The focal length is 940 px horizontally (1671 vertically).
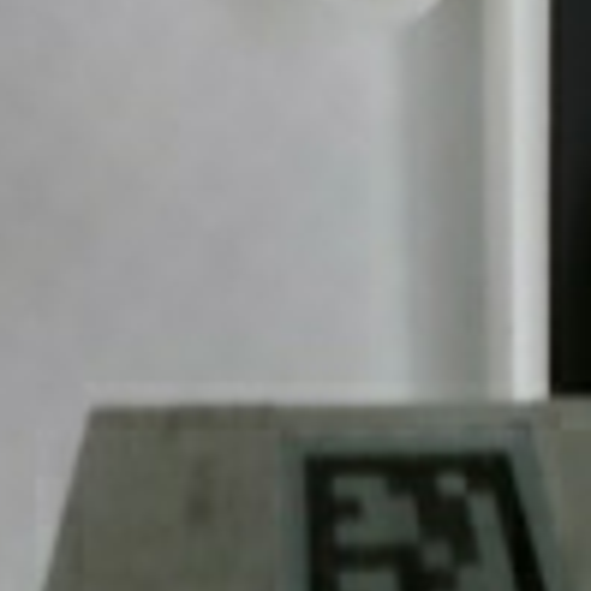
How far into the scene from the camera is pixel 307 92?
0.176 metres

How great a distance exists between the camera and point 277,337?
7.27 inches

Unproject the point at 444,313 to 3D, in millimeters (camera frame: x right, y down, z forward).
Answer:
(29, 2, 183)

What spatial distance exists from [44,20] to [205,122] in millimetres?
30

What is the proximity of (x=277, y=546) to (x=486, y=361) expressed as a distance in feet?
0.374

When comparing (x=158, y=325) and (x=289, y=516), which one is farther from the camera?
(x=158, y=325)

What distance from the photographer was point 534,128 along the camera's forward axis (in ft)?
0.501

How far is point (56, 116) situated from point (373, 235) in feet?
0.194

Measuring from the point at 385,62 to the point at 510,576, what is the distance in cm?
10.7

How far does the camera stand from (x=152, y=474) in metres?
0.084

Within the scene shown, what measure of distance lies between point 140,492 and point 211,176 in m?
0.100

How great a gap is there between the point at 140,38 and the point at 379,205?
4.7 centimetres

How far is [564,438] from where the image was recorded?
0.087 metres

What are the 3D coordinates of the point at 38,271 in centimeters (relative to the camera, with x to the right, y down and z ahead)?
(-4.8, -0.2, 18.4)

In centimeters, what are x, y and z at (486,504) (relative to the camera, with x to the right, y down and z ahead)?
(1.7, 1.0, 8.1)

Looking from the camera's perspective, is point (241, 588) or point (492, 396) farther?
point (492, 396)

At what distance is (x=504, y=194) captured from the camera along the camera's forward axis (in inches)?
6.98

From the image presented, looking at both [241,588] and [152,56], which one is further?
[152,56]

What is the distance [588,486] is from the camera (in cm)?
8.2

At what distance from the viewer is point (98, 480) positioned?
83 millimetres

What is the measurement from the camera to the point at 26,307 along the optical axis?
0.607 feet
